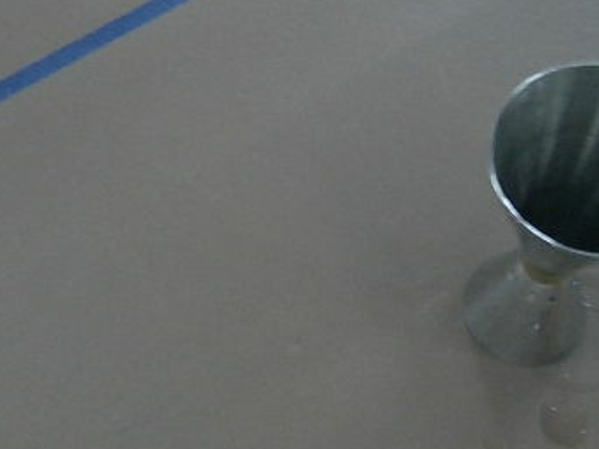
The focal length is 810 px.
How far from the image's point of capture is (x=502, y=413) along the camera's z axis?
0.874ft

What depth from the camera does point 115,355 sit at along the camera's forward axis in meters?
0.291

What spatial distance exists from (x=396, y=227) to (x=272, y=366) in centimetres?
6.7

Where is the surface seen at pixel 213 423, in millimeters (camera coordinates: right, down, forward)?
(-29, 67, 278)

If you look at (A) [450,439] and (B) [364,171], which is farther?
(B) [364,171]

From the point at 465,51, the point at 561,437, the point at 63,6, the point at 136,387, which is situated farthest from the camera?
the point at 63,6

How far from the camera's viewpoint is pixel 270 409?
0.277m

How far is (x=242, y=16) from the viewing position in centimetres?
33.8

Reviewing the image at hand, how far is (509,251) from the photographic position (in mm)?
286

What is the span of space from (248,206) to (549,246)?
0.492 ft

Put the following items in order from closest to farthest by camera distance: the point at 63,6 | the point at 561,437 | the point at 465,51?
the point at 561,437 → the point at 465,51 → the point at 63,6

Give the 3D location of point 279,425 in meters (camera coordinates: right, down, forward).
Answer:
(-0.007, 0.067, 0.275)

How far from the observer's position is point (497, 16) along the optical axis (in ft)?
1.060

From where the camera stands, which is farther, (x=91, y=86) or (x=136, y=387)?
(x=91, y=86)

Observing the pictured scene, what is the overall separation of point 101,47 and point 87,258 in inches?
3.68

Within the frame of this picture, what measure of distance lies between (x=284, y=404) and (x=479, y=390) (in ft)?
0.215

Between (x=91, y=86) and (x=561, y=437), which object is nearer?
(x=561, y=437)

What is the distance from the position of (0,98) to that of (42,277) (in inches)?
3.29

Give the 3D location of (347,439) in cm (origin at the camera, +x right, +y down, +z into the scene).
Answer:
(1.6, 7.1, 27.0)

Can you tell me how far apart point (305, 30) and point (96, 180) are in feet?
0.340

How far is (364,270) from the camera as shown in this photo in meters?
0.291

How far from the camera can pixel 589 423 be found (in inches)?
10.31

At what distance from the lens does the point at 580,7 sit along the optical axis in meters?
0.320
